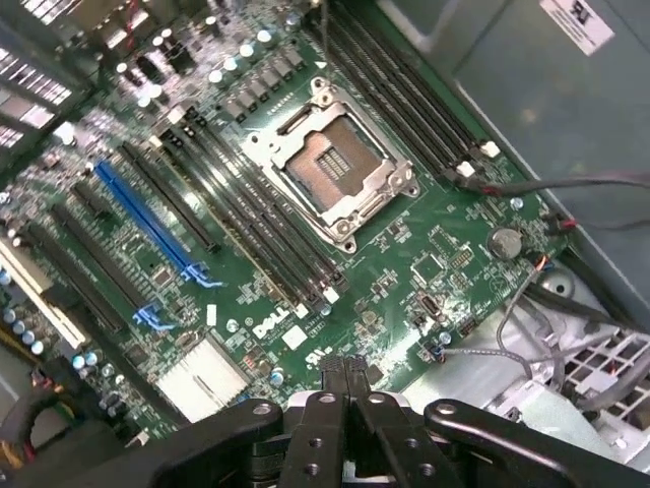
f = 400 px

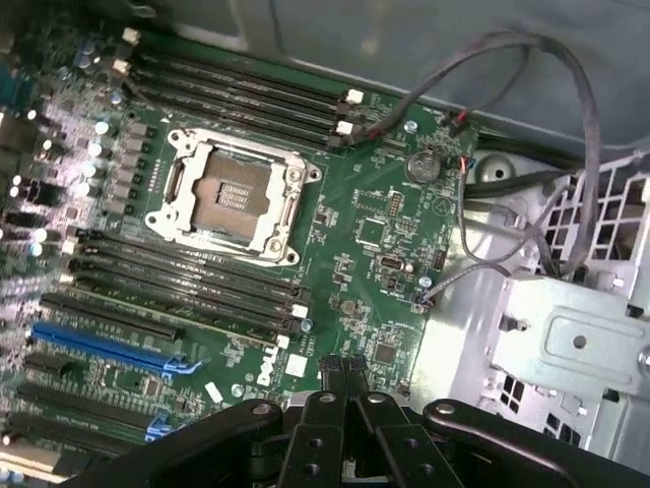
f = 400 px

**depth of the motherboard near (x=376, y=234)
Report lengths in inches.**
10.3 inches.

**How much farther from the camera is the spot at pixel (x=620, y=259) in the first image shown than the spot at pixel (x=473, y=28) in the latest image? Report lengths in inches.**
2.8 inches.

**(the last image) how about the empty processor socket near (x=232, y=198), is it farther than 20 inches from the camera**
No.

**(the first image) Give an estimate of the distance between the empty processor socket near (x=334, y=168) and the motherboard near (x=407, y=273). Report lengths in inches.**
3.3 inches.

